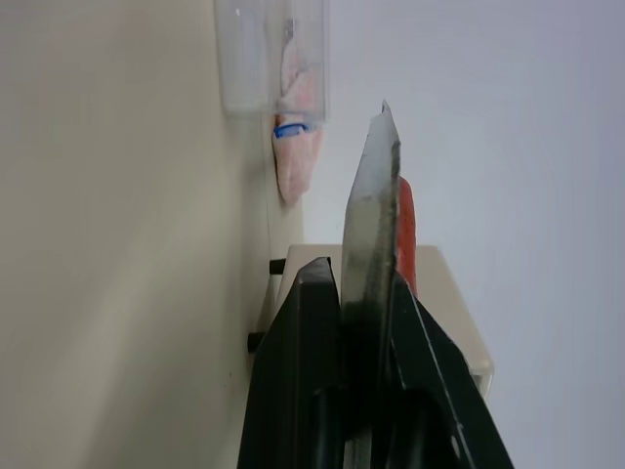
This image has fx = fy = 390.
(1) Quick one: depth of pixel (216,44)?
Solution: 21.9 centimeters
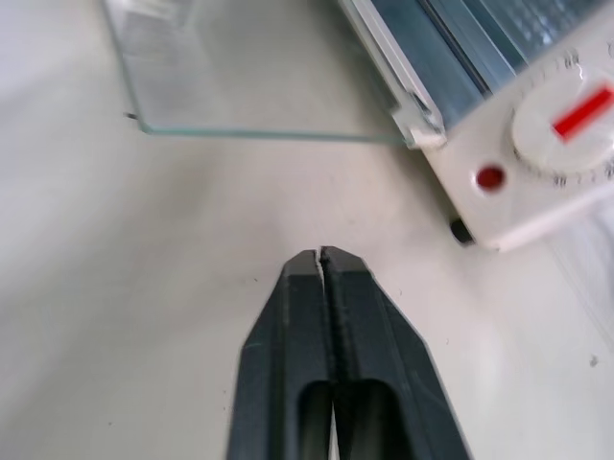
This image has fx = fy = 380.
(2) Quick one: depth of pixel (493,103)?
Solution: 17.9 centimeters
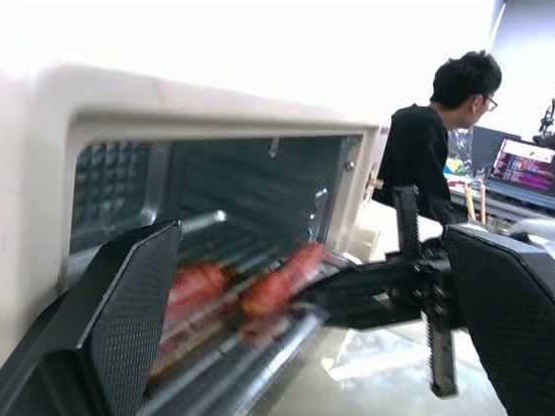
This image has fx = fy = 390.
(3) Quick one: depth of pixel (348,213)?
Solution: 35.7 centimeters
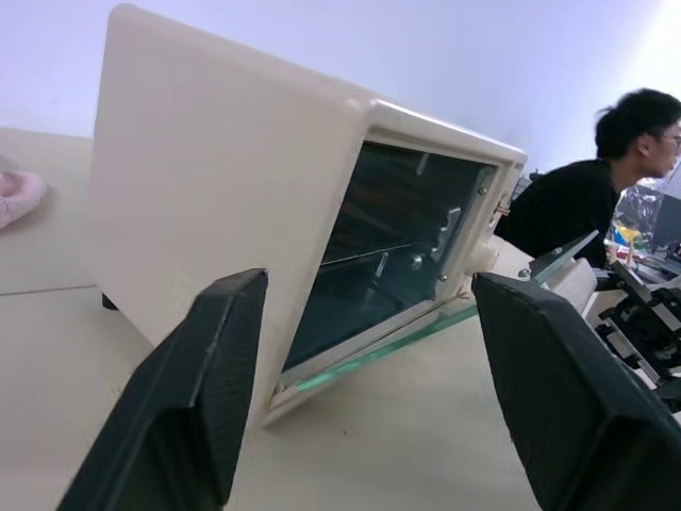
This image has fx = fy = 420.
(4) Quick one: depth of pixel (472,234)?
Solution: 40.5 centimeters
